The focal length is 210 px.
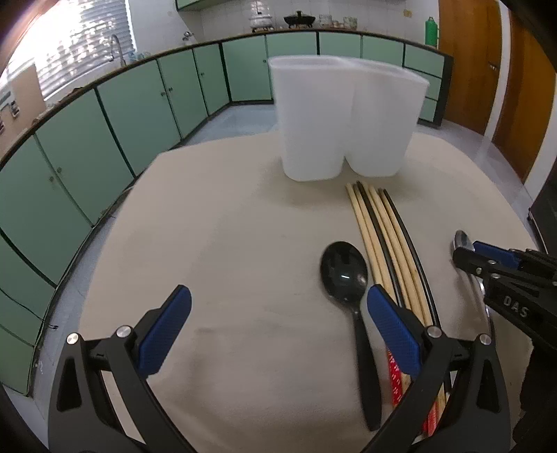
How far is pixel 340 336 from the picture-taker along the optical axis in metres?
0.12

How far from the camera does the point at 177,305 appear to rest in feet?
0.31

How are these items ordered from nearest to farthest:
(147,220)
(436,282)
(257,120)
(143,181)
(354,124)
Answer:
1. (436,282)
2. (354,124)
3. (147,220)
4. (143,181)
5. (257,120)

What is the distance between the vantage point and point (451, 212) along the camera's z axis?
179 mm

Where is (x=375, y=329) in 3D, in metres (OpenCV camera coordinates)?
(0.064, 0.068, 0.122)

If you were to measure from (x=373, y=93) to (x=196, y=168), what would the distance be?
0.23 m

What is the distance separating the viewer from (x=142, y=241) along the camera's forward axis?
0.623 feet

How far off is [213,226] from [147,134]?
54.33 inches

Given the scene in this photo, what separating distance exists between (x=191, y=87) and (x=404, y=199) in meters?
1.81

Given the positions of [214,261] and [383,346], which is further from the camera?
[214,261]

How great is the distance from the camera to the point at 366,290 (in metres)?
0.14

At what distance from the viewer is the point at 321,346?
0.12 metres

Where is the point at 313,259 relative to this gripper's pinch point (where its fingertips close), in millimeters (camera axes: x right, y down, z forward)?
(26, -10, 32)

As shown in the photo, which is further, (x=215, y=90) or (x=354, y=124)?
(x=215, y=90)

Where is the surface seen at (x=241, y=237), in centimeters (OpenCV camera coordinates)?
(-3.3, 0.8, 18.2)

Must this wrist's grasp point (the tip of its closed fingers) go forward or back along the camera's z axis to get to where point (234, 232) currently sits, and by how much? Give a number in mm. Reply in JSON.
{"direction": "forward", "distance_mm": 56}

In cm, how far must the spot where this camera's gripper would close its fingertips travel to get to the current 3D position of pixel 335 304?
4.3

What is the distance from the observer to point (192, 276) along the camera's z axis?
16.1 centimetres

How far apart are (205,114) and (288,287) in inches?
76.21

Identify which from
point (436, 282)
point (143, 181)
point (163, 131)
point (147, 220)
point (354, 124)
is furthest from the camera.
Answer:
point (163, 131)

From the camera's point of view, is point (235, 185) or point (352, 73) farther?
point (235, 185)

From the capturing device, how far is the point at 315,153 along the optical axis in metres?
0.19

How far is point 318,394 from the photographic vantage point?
0.325 ft

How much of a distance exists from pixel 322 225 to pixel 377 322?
103 millimetres

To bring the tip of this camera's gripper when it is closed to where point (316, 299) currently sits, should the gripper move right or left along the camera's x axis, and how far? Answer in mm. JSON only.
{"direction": "right", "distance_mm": 26}

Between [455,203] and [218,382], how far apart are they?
0.949 ft

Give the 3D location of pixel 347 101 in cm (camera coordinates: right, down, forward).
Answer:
(5.5, -10.4, 14.7)
